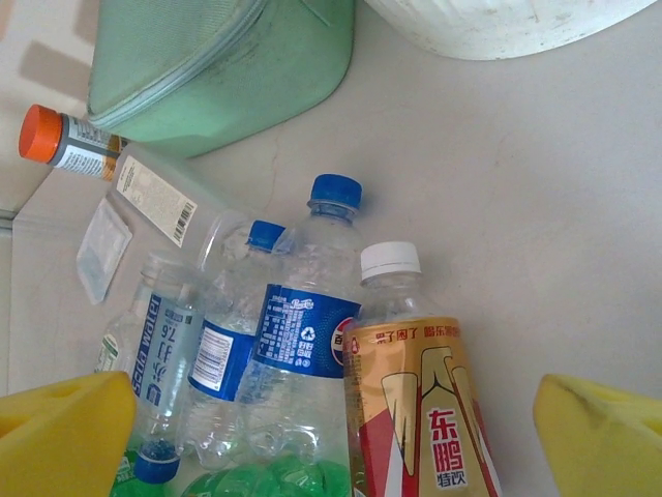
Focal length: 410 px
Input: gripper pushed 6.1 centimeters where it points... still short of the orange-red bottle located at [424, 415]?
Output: No
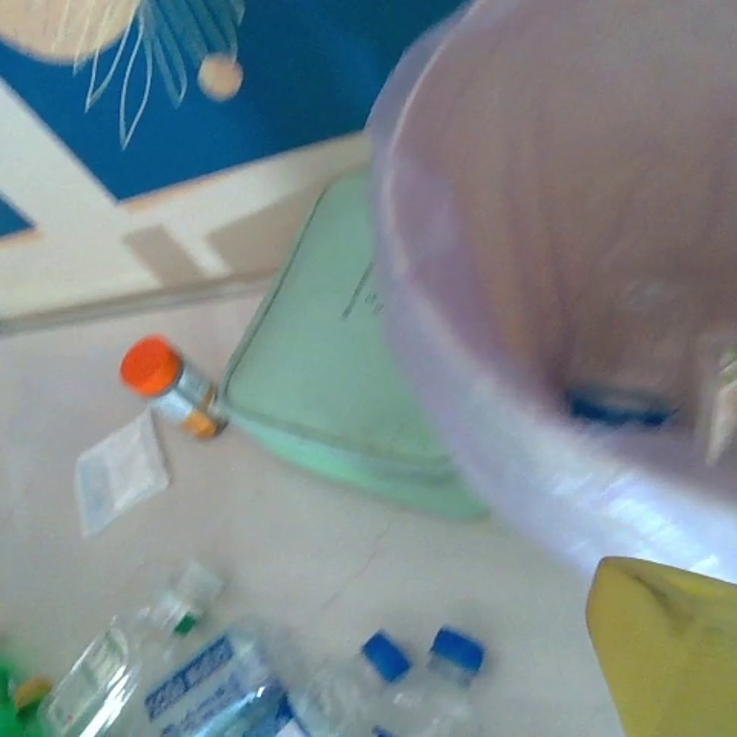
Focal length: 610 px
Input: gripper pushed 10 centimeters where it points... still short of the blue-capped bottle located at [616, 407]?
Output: Yes
